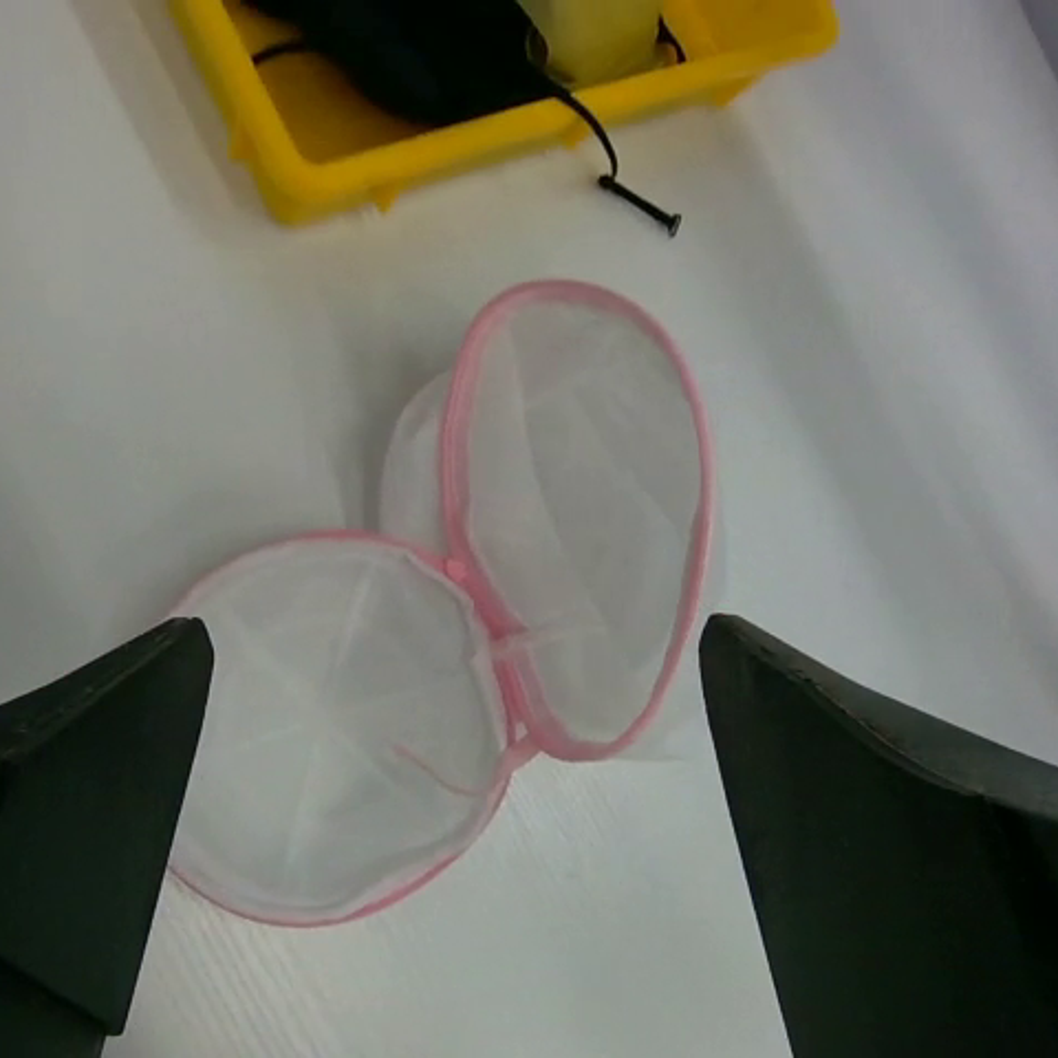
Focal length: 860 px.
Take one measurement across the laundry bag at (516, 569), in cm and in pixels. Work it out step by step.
Physical size: about 26.9 cm
Opposite edges: (189, 883), (697, 397)
Apparent size = sqrt((697 - 189)^2 + (883 - 397)^2) = 703 px
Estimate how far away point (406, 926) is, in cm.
36.7
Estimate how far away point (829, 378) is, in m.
0.530
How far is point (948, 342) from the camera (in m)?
0.581
